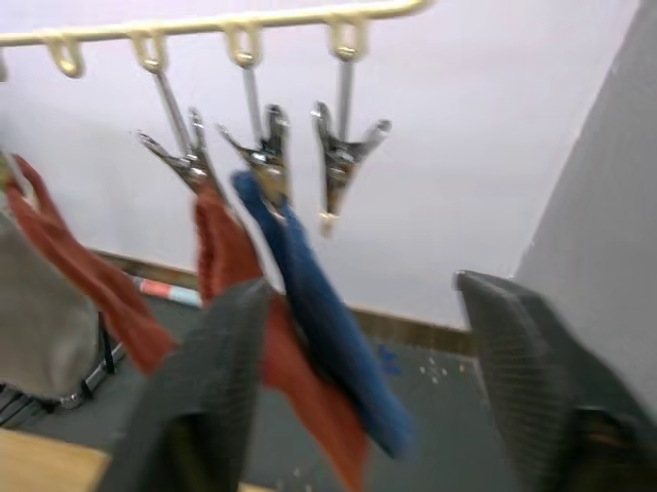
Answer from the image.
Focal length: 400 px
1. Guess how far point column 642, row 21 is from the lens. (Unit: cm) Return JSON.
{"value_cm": 58.8}
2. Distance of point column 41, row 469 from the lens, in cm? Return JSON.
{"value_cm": 25.9}
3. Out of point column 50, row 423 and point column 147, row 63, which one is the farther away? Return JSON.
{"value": "point column 50, row 423"}
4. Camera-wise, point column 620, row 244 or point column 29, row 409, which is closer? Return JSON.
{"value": "point column 620, row 244"}
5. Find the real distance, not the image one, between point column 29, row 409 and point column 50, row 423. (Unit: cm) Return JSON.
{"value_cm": 7.4}
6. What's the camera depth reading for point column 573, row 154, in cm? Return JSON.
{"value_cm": 71.9}
